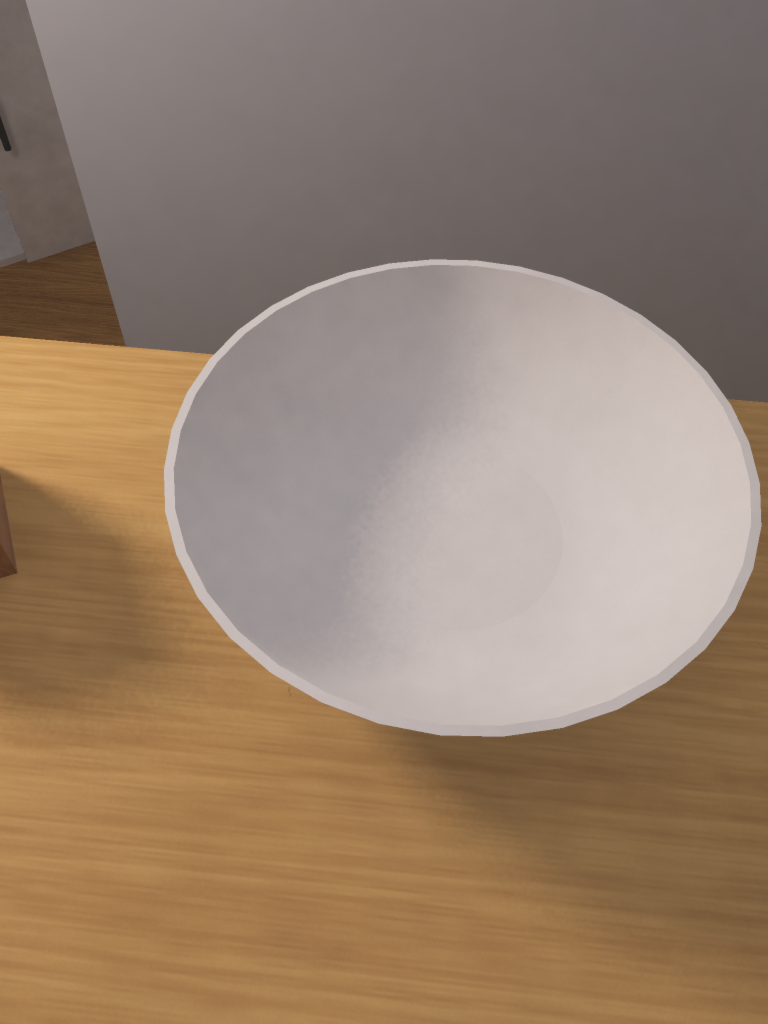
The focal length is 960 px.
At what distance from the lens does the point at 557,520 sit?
0.34 metres

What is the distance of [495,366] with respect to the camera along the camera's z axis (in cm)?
36.2

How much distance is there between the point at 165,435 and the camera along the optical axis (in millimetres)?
364

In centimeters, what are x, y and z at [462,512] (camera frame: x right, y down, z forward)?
(2.8, 0.0, 34.0)

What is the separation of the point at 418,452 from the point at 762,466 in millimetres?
129

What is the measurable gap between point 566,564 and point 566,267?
506mm

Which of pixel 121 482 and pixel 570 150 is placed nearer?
pixel 121 482

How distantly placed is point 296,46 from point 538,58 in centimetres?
16.3

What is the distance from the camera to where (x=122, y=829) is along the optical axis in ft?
0.92

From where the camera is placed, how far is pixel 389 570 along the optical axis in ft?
1.07

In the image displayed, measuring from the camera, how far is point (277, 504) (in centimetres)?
33.2

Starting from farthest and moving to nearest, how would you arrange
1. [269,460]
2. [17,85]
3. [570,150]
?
[17,85] → [570,150] → [269,460]

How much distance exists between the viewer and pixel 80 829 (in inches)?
10.97

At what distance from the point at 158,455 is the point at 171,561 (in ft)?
0.16

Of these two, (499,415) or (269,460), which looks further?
(499,415)

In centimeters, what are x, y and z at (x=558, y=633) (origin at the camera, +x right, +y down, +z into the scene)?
(5.7, 3.9, 31.0)

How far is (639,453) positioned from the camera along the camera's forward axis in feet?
1.11
